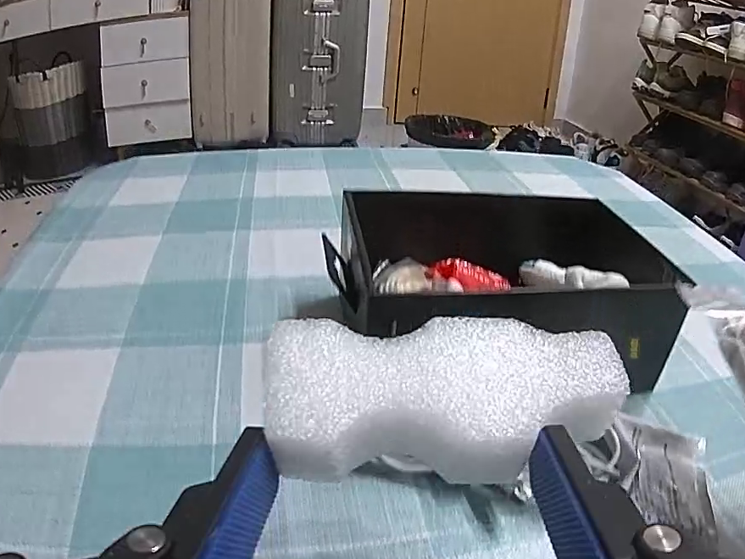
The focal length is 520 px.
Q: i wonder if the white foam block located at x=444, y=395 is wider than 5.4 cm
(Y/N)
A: N
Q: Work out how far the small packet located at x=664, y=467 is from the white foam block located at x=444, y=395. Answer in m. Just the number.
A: 0.174
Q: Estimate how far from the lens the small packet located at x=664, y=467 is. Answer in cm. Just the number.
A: 22.8
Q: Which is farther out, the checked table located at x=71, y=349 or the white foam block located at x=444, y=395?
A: checked table
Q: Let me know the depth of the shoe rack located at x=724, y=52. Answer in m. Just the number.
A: 1.222
